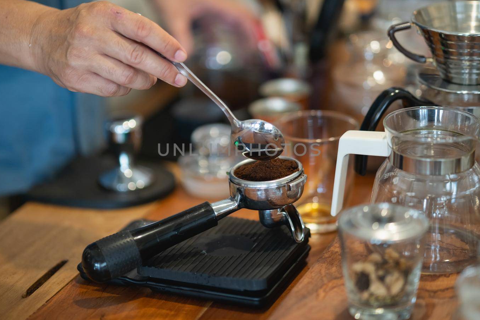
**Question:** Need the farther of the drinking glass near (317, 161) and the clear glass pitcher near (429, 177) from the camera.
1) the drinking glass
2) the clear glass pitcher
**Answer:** 1

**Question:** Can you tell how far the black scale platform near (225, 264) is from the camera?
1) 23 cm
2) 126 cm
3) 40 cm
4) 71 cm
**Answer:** 4

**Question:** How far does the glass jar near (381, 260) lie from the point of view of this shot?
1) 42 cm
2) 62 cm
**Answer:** 2

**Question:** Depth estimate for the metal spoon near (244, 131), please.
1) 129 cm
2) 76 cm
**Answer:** 2

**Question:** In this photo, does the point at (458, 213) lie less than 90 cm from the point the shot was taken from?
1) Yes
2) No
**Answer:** 1

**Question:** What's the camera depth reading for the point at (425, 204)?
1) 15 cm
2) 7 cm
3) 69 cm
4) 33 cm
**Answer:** 3

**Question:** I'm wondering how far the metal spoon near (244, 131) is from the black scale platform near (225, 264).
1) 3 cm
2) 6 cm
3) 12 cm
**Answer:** 3

